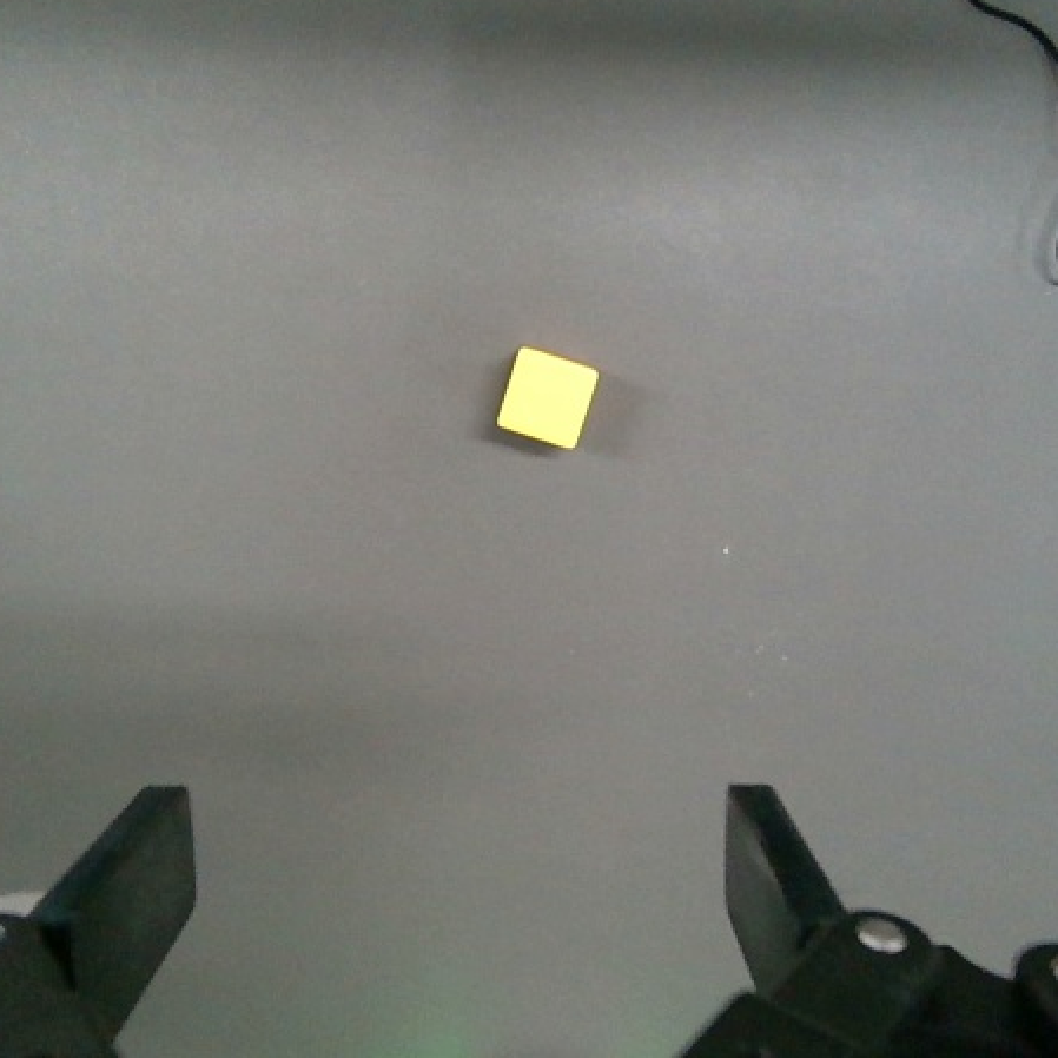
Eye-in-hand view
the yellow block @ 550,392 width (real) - 5 cm
